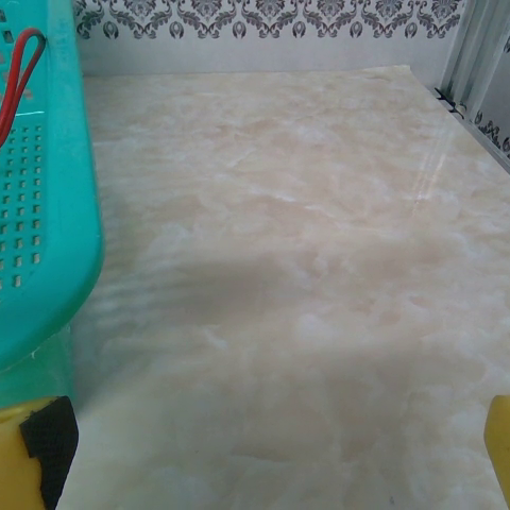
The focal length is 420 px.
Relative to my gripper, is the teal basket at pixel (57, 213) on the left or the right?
I'm going with left.

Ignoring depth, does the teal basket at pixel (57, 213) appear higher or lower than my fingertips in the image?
The teal basket at pixel (57, 213) is higher in the image.

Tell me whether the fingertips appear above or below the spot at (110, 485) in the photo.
In the photo, the fingertips are above the spot at (110, 485).

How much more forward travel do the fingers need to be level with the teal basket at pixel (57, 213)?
33 mm or so.

